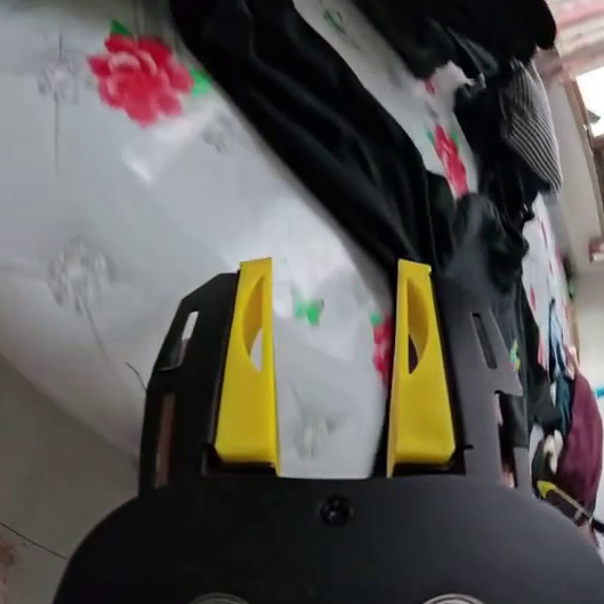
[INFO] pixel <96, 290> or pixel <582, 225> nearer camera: pixel <96, 290>
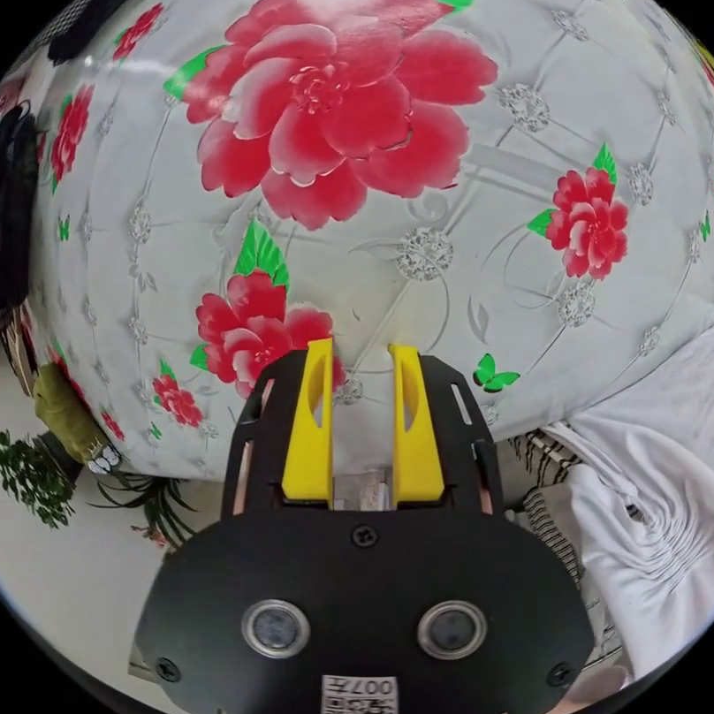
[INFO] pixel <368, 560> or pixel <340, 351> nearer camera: pixel <368, 560>
